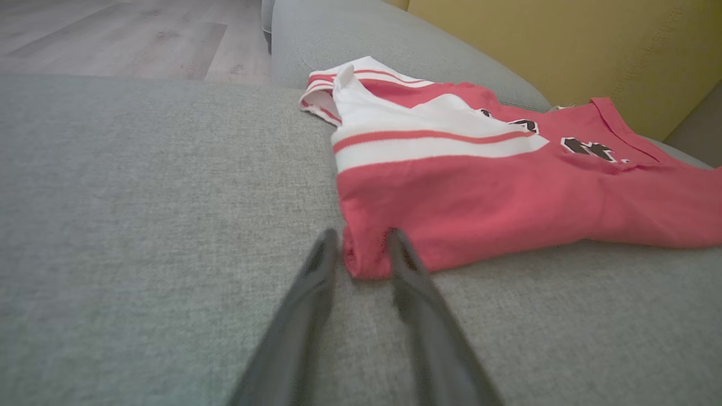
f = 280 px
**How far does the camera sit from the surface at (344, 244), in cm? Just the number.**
10.1

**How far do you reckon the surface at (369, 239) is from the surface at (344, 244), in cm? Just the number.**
0.9

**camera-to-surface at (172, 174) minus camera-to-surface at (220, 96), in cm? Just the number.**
-7.3

